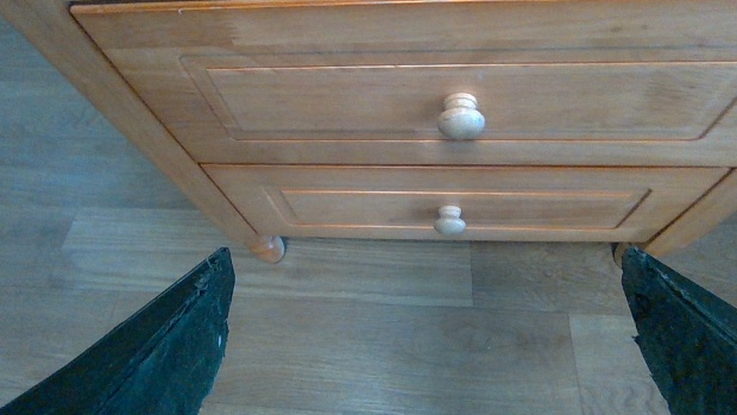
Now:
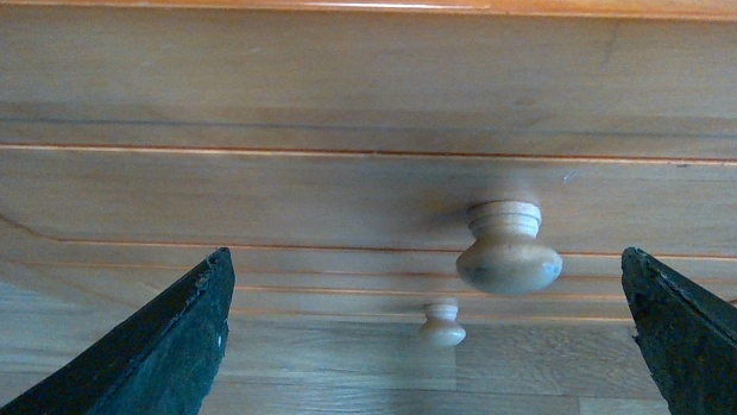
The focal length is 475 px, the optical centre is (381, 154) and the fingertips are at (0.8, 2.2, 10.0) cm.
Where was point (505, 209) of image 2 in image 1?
[457, 96]
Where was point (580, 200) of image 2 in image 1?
[491, 91]
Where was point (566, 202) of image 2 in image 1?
[485, 92]
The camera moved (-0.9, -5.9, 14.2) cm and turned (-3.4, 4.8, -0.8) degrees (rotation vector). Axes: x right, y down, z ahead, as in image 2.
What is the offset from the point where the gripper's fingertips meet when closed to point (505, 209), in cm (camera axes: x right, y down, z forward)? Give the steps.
Match in image 1: (457, 96)
Lens distortion: small
Corrected for the turn = (457, 96) rotated by (3.4, -4.8, 0.8) degrees = (418, 69)
Disparity in y = 69 − 209 = -140 px
Pixels from centre = 69 − 154 = -85 px
Depth = (focal length × move down − pixels from centre × move ahead) / disparity = (475 × (-5.9) − (-85) × 14.2) / (-140) = (-2802.5 − (-1207)) / (-140) = -1595.5 / (-140) = 11.4 cm
Right of the camera = (x − centre x) × depth / focal length = (505 − 381) × 11.4 / 475 = 3.0 cm
Down from the camera = (y − centre y) × depth / focal length = (209 − 154) × 11.4 / 475 = 1.3 cm
Offset = (right, down, depth) − fingertips = (3.0, 1.3, 11.4) − (0.8, 2.2, 10.0) = (2.2, -0.9, 1.4) cm
Would the fingertips close on that exact spot? no
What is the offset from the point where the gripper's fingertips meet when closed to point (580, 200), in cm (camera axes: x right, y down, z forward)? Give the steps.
Match in image 1: (491, 91)
Lens distortion: small
Corrected for the turn = (491, 91) rotated by (3.4, -4.8, 0.8) degrees = (452, 65)
Disparity in y = 65 − 200 = -135 px
Pixels from centre = 65 − 154 = -89 px
Depth = (focal length × move down − pixels from centre × move ahead) / disparity = (475 × (-5.9) − (-89) × 14.2) / (-135) = (-2802.5 − (-1263.8)) / (-135) = -1538.7 / (-135) = 11.4 cm
Right of the camera = (x − centre x) × depth / focal length = (580 − 381) × 11.4 / 475 = 4.8 cm
Down from the camera = (y − centre y) × depth / focal length = (200 − 154) × 11.4 / 475 = 1.1 cm
Offset = (right, down, depth) − fingertips = (4.8, 1.1, 11.4) − (0.8, 2.2, 10.0) = (4.0, -1.1, 1.4) cm
Would the fingertips close on that exact spot? no
